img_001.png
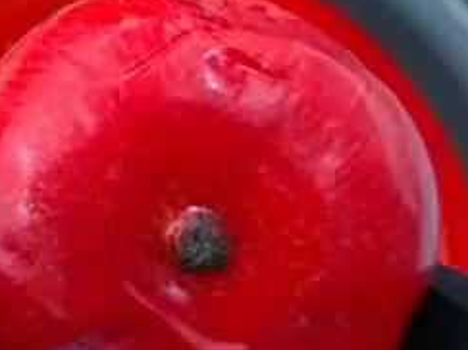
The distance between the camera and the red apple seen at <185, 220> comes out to 7.8 cm.
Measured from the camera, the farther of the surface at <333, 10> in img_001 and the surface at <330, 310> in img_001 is the surface at <333, 10> in img_001.
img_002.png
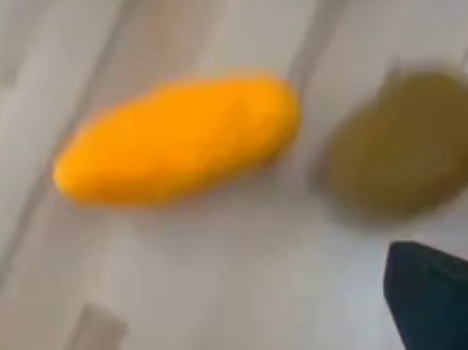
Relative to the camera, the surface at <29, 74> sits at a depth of 32.7 cm.
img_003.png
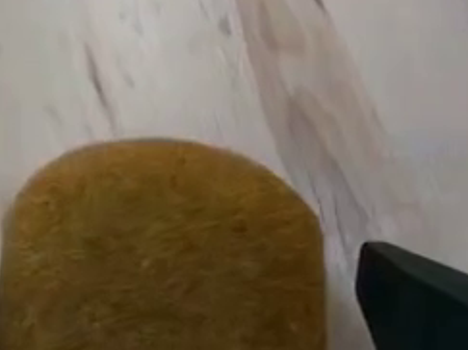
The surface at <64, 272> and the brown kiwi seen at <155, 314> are 1.4 cm apart.
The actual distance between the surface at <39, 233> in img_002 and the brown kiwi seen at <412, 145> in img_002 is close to 18.1 cm.
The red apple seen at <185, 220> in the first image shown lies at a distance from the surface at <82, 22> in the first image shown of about 3.0 cm.
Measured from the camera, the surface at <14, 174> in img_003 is 13.6 cm away.
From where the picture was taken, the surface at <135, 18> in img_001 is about 8.1 cm away.
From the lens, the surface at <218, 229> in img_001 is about 7.8 cm away.
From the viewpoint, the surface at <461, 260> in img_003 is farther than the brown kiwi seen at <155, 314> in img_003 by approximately 5.5 cm.
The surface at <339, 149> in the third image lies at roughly 14.5 cm from the camera.
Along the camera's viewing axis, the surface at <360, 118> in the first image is 8.4 cm out.
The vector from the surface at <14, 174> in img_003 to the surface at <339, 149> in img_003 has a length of 7.3 cm.
